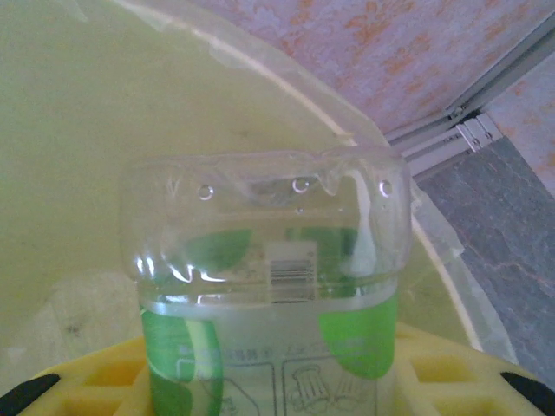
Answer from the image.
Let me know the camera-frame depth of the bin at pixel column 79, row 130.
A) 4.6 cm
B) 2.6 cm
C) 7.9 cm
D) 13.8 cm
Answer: D
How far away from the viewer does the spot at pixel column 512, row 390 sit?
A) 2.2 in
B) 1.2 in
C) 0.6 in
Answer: A
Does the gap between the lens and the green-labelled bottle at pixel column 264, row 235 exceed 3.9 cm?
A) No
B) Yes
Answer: B
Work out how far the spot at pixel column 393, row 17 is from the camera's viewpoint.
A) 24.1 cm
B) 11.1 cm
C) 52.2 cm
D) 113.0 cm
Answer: A
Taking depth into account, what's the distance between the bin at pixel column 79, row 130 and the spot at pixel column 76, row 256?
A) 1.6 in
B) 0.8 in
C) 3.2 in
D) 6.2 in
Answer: C
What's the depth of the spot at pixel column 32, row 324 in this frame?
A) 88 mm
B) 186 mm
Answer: B
